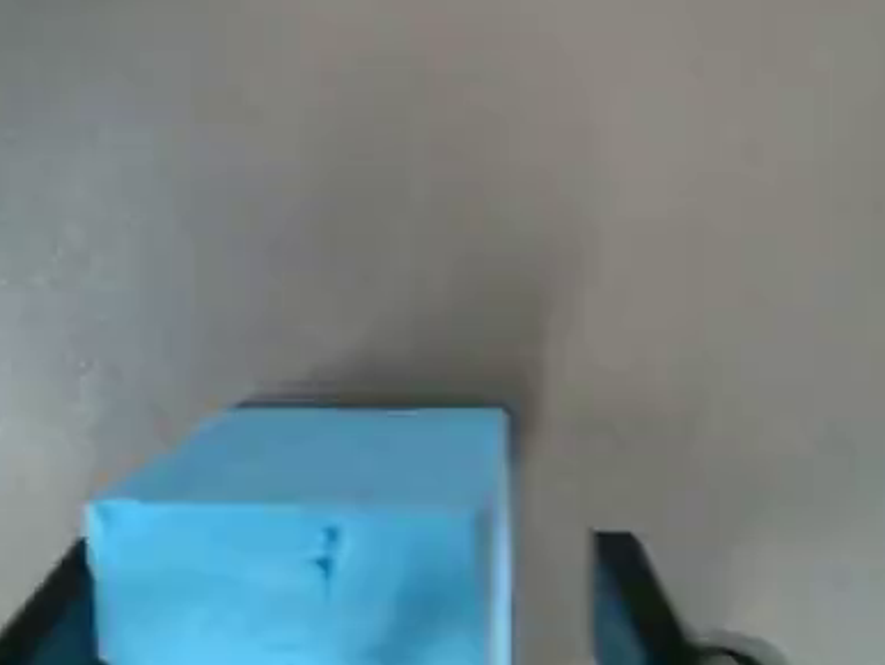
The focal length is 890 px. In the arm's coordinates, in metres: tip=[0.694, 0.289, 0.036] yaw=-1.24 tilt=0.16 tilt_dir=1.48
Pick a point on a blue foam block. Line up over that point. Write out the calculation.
Blue foam block: at (308, 601)
Where the gripper would land: (364, 548)
Error right in the image ≈ -0.002 m
Error up in the image ≈ 0.005 m (as if seen from straight overhead; perspective puts the point's pixel below the landing spot)
Image right, in the arm's axes = (cos(yaw), sin(yaw)) = (cos(-1.24), sin(-1.24)) = (0.325, -0.946)
Image up, in the arm's axes = (-sin(yaw), cos(yaw)) = (0.946, 0.325)
Move = error right × image right + error up × image up = -0.002 × (0.325, -0.946) + 0.005 × (0.946, 0.325) = (0.004, 0.004) m
New position = tip + move = (0.694, 0.289) + (0.004, 0.004) = (0.698, 0.293) m
Distance to move = √(0.004² + 0.004²) = 0.006 m
Lined up before moving (within 0.02 m)? 0.006 < 0.02, so yes
